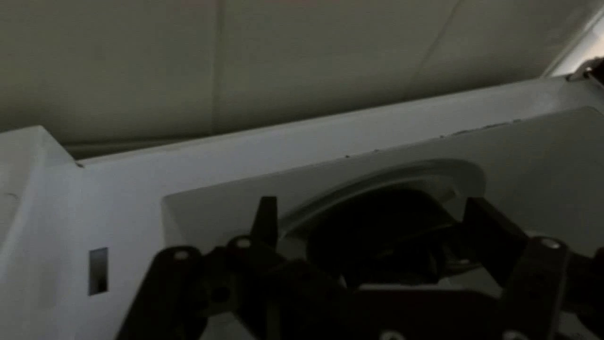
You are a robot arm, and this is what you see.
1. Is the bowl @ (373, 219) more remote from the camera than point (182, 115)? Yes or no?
Yes
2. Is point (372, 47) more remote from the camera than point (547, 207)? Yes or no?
No
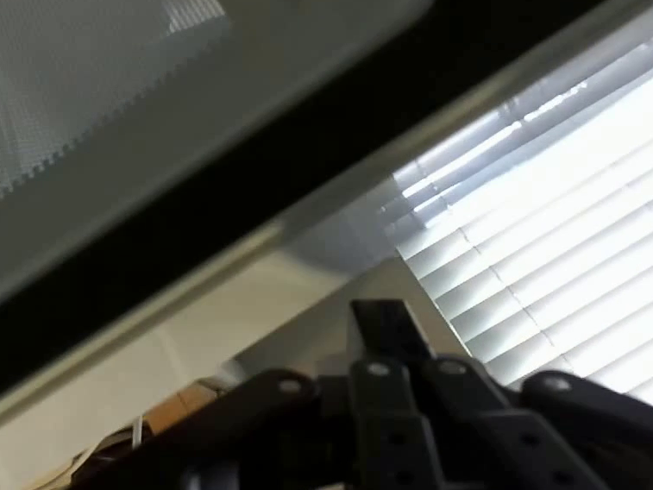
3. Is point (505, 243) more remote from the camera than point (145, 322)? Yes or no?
Yes
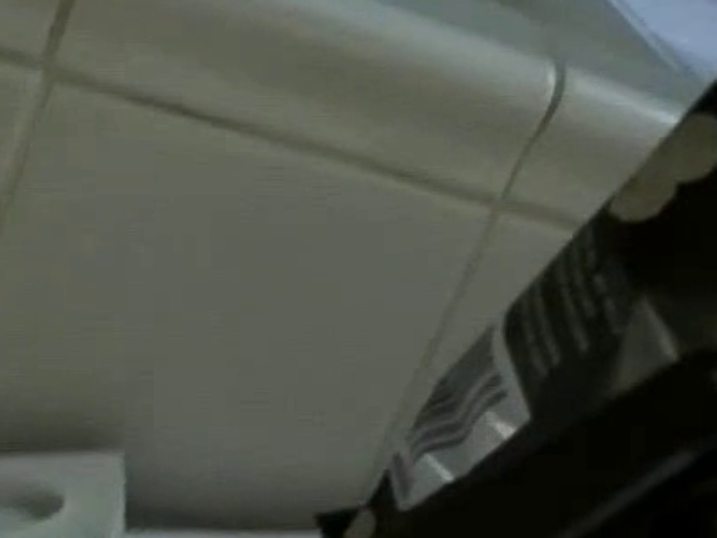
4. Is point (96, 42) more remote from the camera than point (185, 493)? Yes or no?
No
